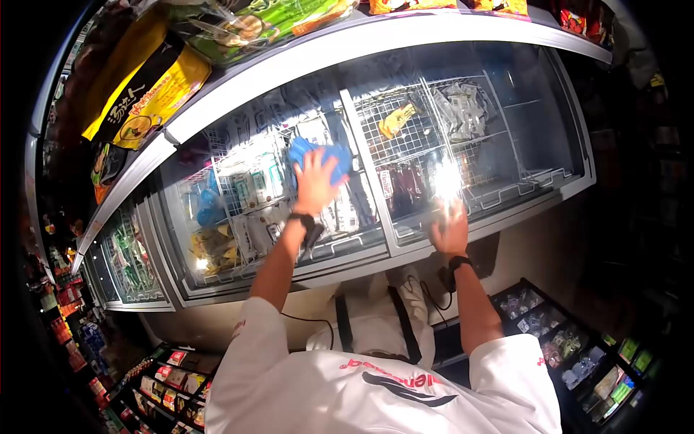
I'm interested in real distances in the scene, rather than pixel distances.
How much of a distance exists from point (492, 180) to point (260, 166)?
1003 millimetres

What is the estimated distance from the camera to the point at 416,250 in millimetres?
573

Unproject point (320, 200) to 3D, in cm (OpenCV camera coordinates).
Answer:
(-8.3, -2.9, 51.6)

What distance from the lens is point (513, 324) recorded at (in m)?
1.037

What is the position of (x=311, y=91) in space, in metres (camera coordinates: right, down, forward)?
(-0.156, -0.430, 0.692)

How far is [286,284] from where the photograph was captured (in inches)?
15.37

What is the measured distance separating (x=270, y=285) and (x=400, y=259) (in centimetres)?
35.7

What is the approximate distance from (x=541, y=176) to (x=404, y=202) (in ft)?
1.882

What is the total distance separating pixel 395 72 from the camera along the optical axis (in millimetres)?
751

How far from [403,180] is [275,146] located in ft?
1.613

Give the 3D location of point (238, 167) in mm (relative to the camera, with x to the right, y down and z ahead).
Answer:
(-448, -175, 752)

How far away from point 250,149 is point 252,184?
157mm

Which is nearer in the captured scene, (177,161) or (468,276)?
(468,276)

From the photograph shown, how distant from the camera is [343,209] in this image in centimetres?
73.8

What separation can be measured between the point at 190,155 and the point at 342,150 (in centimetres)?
82.9

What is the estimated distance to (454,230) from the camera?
532mm

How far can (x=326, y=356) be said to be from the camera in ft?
0.963

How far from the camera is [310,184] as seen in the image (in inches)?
20.10

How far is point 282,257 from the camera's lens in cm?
38.4
